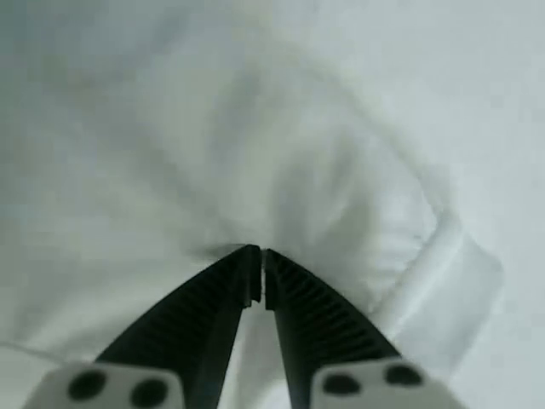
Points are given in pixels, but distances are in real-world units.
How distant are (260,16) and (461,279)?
0.114m

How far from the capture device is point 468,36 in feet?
0.373

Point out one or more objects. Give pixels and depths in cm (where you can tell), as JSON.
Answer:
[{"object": "folded hem", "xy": [443, 273], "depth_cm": 14.0}, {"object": "white cloth", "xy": [281, 161]}]

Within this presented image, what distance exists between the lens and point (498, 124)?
12.1cm

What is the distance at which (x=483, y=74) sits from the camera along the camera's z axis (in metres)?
0.117

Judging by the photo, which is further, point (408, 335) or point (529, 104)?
point (408, 335)

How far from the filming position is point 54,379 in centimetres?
7.2

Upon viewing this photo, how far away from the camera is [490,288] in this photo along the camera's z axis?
0.142m

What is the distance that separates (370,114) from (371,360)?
0.075 meters

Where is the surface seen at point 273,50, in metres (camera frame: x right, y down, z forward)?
(0.002, -0.045, 0.118)

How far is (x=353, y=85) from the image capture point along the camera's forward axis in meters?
0.121

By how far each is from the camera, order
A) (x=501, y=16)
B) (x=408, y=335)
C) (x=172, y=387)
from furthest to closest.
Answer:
(x=408, y=335) > (x=501, y=16) > (x=172, y=387)

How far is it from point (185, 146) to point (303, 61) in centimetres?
4.6

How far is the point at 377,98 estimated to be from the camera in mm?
121

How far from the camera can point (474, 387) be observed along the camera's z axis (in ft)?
0.510

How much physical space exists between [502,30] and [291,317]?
10.2cm

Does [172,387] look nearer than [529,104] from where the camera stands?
Yes

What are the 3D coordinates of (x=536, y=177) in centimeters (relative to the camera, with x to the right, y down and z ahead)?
(8.8, -0.7, 12.7)
